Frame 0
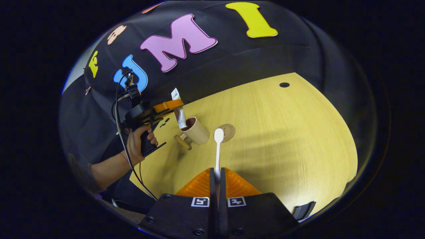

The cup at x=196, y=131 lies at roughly 37.0 centimeters from the camera.
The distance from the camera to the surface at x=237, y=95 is 54.1 centimeters.
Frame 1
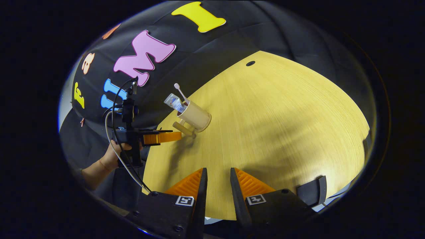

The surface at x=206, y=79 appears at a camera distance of 64.2 centimeters.
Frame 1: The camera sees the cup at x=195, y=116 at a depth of 35.4 centimeters.
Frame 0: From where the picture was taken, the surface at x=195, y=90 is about 67.5 centimeters away.
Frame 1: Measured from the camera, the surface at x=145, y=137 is 25.3 centimeters away.
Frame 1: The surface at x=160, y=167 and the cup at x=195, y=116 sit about 36.0 centimeters from each other.
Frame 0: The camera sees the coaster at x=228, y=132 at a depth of 38.3 centimeters.
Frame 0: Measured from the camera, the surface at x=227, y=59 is 46.9 centimeters away.
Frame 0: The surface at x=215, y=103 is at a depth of 60.1 centimeters.
